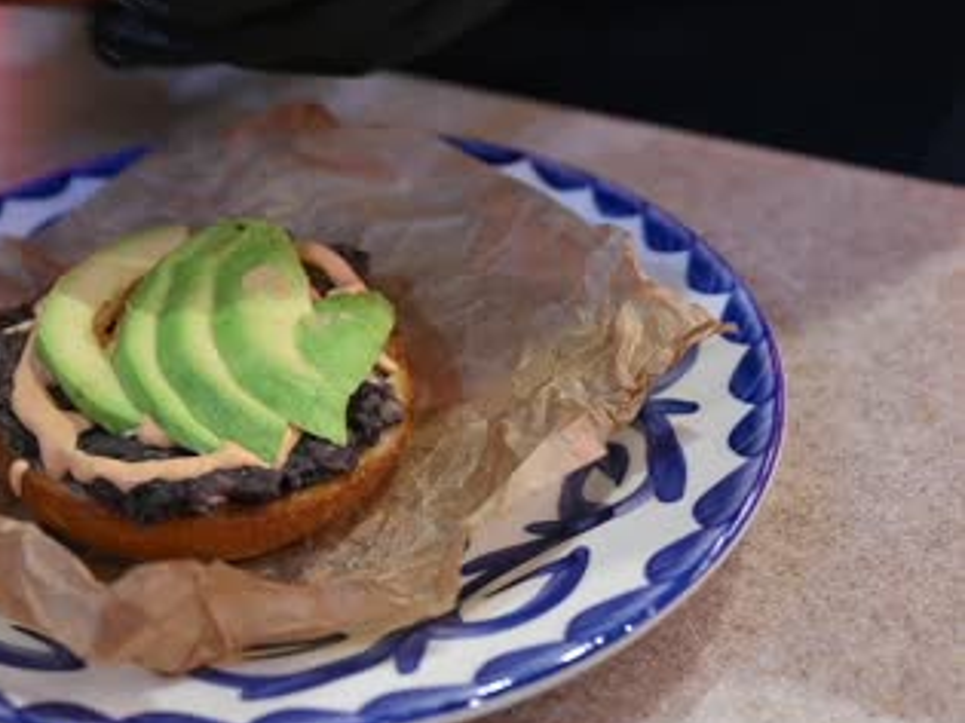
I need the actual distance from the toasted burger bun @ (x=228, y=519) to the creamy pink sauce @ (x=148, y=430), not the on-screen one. ~3.2 centimeters
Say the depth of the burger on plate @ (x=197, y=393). It's about 63.2 centimeters away.
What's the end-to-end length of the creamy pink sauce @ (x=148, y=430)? I'd guess 10.4 centimeters.
